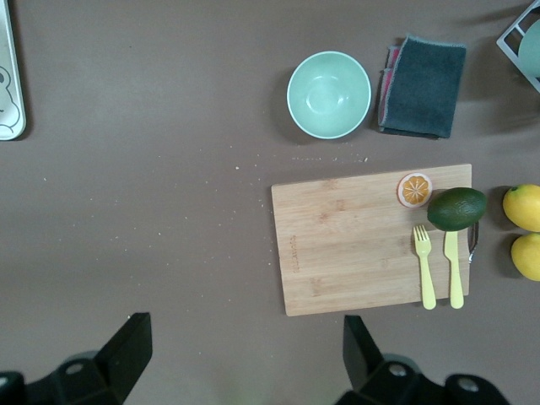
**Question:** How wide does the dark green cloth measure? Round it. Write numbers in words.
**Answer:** eleven centimetres

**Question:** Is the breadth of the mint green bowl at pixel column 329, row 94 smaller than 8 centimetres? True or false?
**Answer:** false

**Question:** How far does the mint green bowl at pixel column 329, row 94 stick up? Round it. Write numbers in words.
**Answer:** five centimetres

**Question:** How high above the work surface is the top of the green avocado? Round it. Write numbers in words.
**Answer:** seven centimetres

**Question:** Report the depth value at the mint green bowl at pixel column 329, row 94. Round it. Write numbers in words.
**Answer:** fifty centimetres

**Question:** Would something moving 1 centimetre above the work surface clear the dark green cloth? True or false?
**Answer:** false

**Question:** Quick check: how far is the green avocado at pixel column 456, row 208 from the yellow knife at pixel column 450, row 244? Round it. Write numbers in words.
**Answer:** ten centimetres

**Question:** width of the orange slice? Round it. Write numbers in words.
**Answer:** six centimetres

